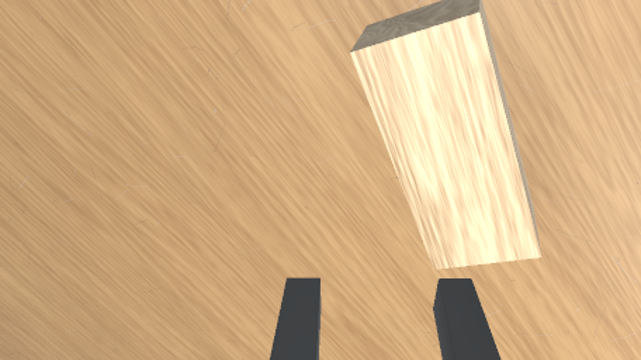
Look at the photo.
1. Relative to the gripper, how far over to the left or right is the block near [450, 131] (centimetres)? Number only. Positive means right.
3.2
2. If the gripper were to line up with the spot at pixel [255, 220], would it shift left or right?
left
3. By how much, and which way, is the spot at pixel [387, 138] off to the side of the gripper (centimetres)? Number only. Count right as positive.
0.9
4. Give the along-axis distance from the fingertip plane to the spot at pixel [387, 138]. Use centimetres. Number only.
7.9
